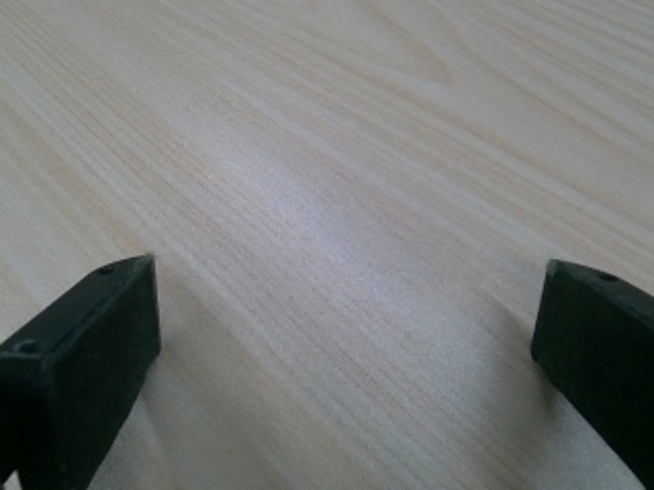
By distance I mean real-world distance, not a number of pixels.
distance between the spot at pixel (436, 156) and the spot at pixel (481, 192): 0.017 m
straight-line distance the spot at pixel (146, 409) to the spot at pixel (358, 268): 0.058 m
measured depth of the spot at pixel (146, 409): 0.094 m
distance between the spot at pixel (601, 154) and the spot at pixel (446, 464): 0.099 m
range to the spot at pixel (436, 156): 0.130 m
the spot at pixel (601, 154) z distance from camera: 0.133 m
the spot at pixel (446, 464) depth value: 0.092 m
